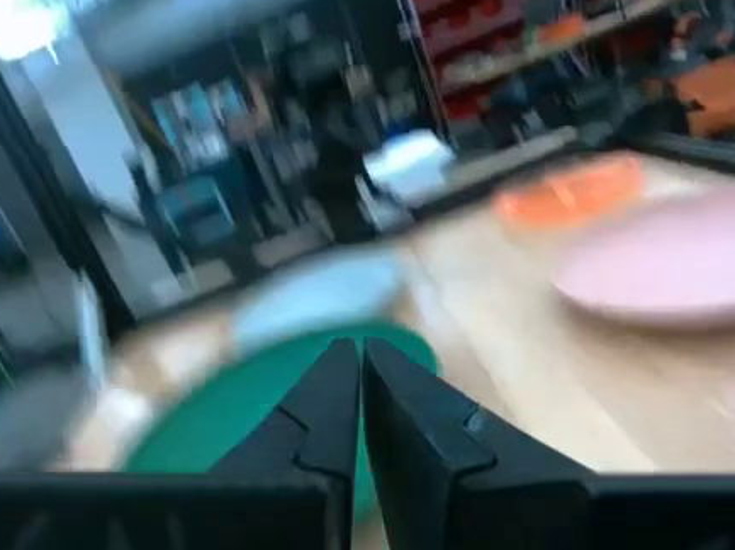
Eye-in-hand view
> Suppose the pink plate at (713, 260) gets flicked horizontally so it crosses the whole picture before leaving. Does it go left or right?
Left.
> If you counted objects on each side of the photo's vertical midline, which side's count, right or left, would include the pink plate at (713, 260)?
Right.
